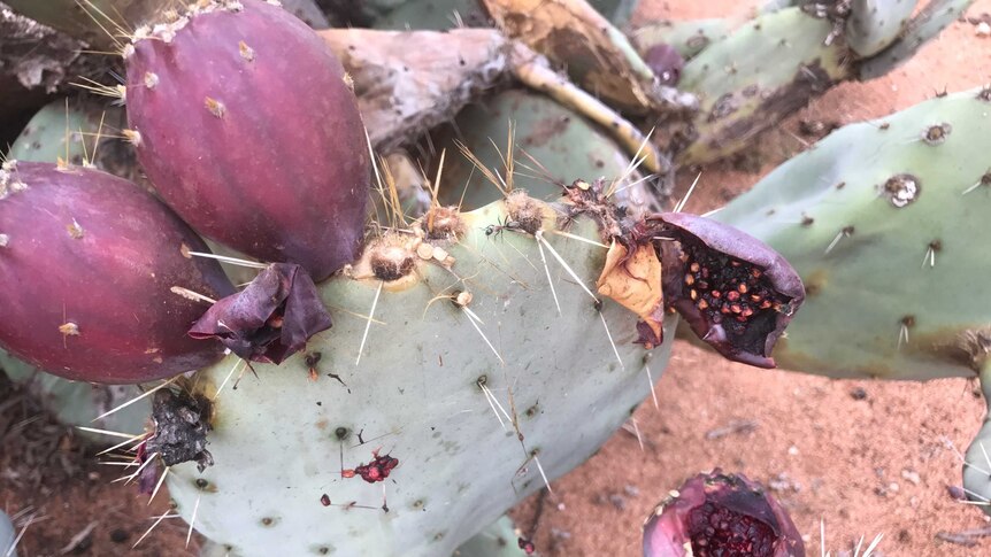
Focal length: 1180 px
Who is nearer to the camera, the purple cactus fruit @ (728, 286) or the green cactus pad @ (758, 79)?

the purple cactus fruit

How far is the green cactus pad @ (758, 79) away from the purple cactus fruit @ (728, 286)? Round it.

around 0.25 m

